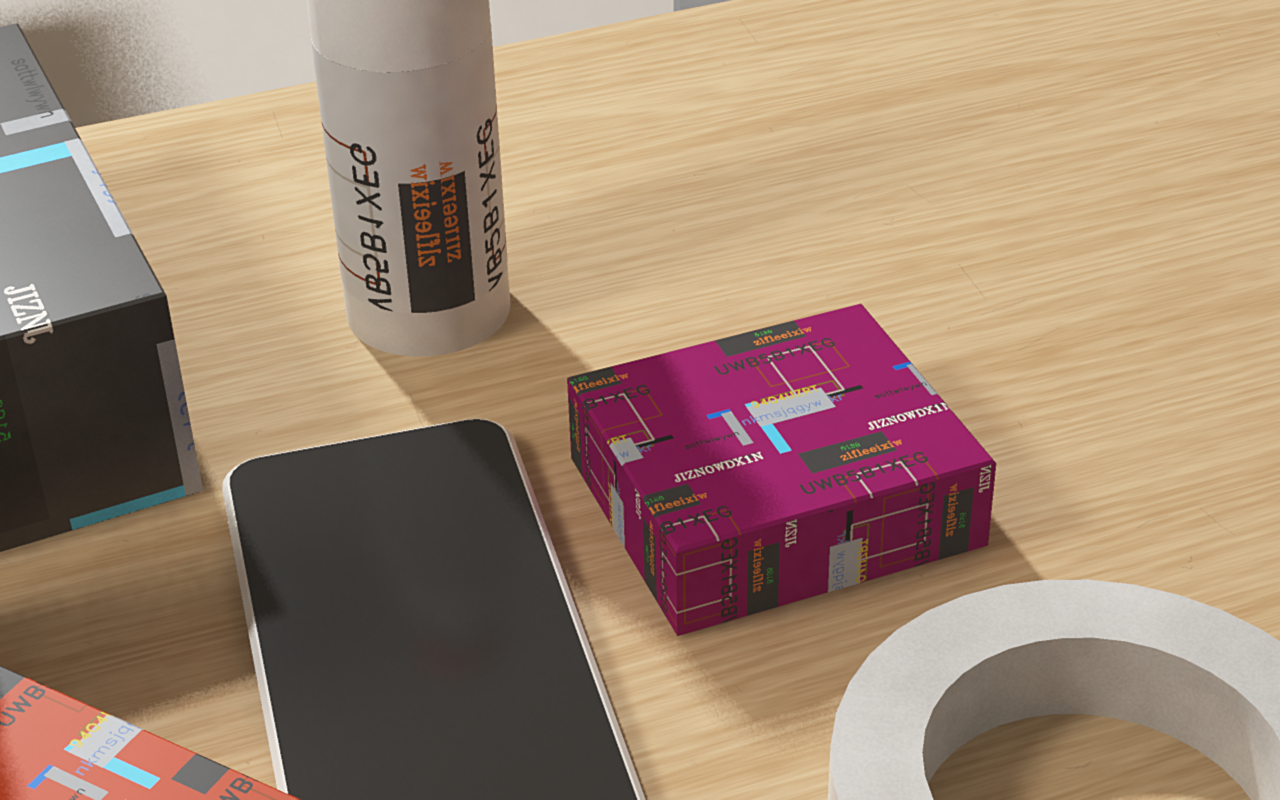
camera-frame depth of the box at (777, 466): 0.526 meters
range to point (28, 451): 0.536 meters
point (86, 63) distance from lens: 2.107 meters
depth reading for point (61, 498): 0.548 meters
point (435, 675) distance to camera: 0.500 meters
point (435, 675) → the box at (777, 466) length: 0.097 meters
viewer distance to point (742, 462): 0.527 meters
